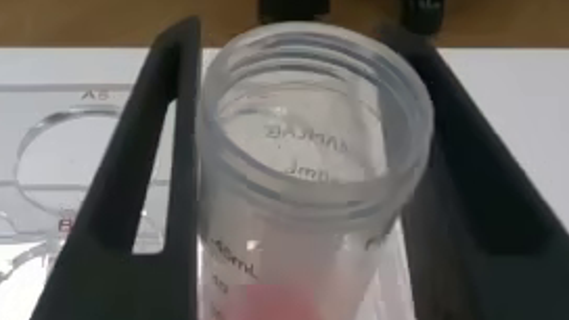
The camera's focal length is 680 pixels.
### Looking at this photo, what's the depth of the point at (x=538, y=67)? Answer in m. Leave out the unit.
0.27

### Judge whether the point at (x=206, y=32) lies more than 1 m away from the camera.
yes

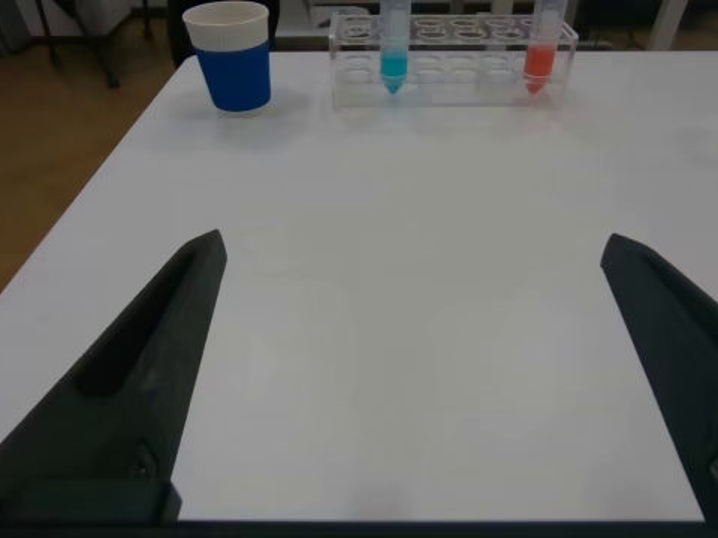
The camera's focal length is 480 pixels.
### Looking at this photo, what's the depth of the blue cup located at (x=234, y=56)? Answer in m. Leave out the unit.
0.45

### Judge whether the point at (x=103, y=65) lies more than 4 m away from the camera.
no

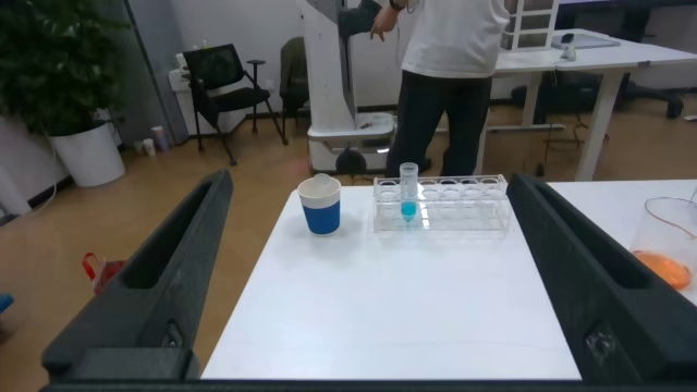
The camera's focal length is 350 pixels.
### Looking at this photo, what's the depth of the point at (x=63, y=237)? Answer in m. Leave out the unit.
2.05

### Judge whether the point at (x=408, y=82) lies more than 3 m away from the camera.
no

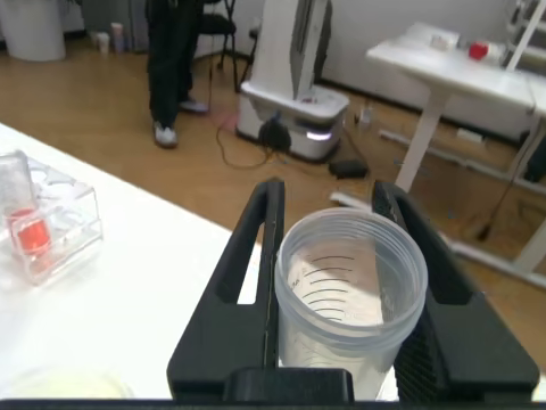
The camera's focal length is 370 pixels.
### Looking at this photo, what's the depth of the point at (x=424, y=163)? Answer in m. Leave out the unit.
2.26

### Judge whether the point at (x=130, y=218) lies more than 1.1 m away from the camera.
no

